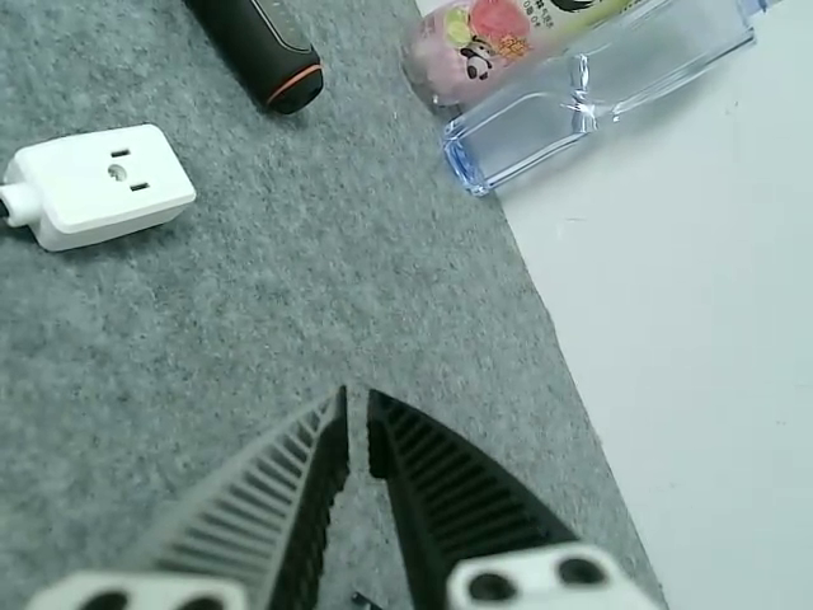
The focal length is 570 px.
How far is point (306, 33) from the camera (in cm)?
34.5
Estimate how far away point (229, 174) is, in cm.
25.1
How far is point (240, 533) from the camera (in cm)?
8.4
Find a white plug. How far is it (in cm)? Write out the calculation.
Position in the image: (85, 189)
Endpoints: (80, 135), (107, 239)
Apparent size = sqrt((107 - 80)**2 + (239 - 135)**2) = 107 px
True size ~ 3.3 cm
Distance = focal length * true size / apparent size = 570 * 3.3 / 107 = 17.6 cm
